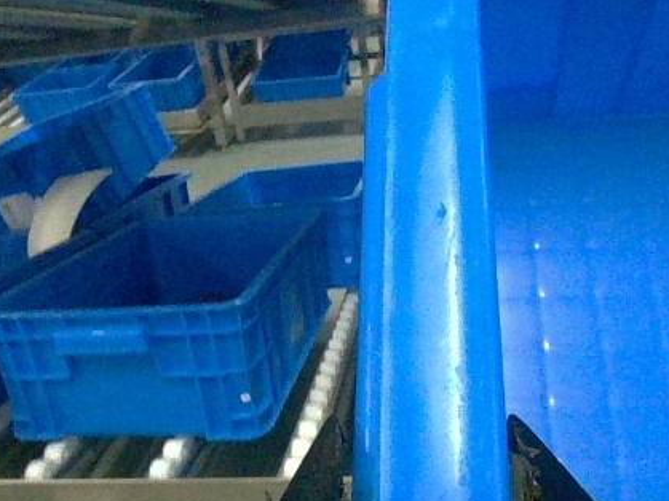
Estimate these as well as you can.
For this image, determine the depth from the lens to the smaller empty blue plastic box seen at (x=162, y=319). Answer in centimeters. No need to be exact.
Approximately 66 centimeters.
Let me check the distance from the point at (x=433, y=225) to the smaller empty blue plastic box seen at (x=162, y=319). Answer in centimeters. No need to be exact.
60 centimeters
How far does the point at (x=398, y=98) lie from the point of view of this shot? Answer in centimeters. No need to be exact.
Roughly 10 centimeters from the viewpoint.
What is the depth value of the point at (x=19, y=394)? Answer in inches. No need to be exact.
It's about 28 inches away.
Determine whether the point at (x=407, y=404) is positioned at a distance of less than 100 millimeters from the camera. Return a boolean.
True
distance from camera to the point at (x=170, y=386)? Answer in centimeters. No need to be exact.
It's roughly 68 centimeters from the lens.
